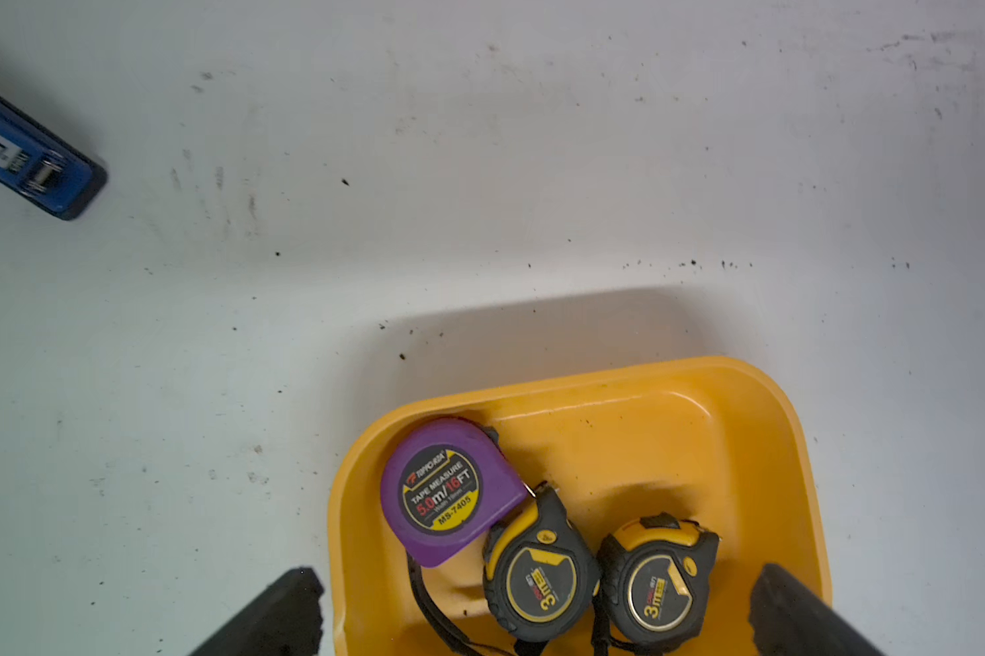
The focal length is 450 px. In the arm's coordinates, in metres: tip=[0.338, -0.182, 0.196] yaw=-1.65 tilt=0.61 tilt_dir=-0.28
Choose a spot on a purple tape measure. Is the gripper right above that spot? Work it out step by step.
Purple tape measure: pixel (453, 485)
Spot straight below the gripper: (498, 471)
Gap right in the image ≈ -0.024 m
Gap up in the image ≈ -0.006 m
Image right, in the arm's axes = (cos(yaw), sin(yaw)) = (cos(-1.65), sin(-1.65)) = (-0.079, -0.997)
Image up, in the arm's axes = (-sin(yaw), cos(yaw)) = (0.997, -0.079)
Move = gap right × image right + gap up × image up = -0.024 × (-0.079, -0.997) + (-0.006) × (0.997, -0.079) = (-0.004, 0.024) m
New position = tip + move = (0.338, -0.182) + (-0.004, 0.024) = (0.334, -0.158) m
Length of the move = √((-0.004)² + 0.024²) = 0.024 m
Lined up (within 0.02 m)? 0.024 ≥ 0.02, so no
